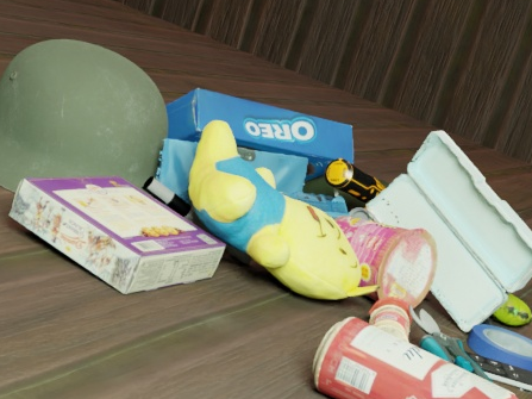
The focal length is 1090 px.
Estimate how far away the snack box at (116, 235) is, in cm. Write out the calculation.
Edge pixels: (31, 179), (190, 282)
True size parallel to the image plane ≈ 17.9 cm
Size in pixels = √((190 − 31)² + (282 − 179)²) = 189 px
Distance from the camera = focal length × true size ÷ size in pixels = 1090 × 17.9 ÷ 189 = 103.2 cm
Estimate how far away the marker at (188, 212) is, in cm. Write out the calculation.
Edge pixels: (145, 182), (250, 262)
True size parallel to the image plane ≈ 13.7 cm
Size in pixels = √((250 − 145)² + (262 − 182)²) = 132 px
Distance from the camera = focal length × true size ÷ size in pixels = 1090 × 13.7 ÷ 132 = 113.1 cm
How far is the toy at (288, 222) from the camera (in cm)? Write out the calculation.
Edge pixels: (201, 133), (376, 291)
True size parallel to the image plane ≈ 24.0 cm
Size in pixels = √((376 − 201)² + (291 − 133)²) = 236 px
Distance from the camera = focal length × true size ÷ size in pixels = 1090 × 24.0 ÷ 236 = 110.8 cm
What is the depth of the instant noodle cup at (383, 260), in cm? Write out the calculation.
Edge pixels: (348, 242), (435, 242)
True size parallel to the image plane ≈ 9.6 cm
Size in pixels = 435 − 348 = 87 px
Distance from the camera = focal length × true size ÷ size in pixels = 1090 × 9.6 ÷ 87 = 120.3 cm
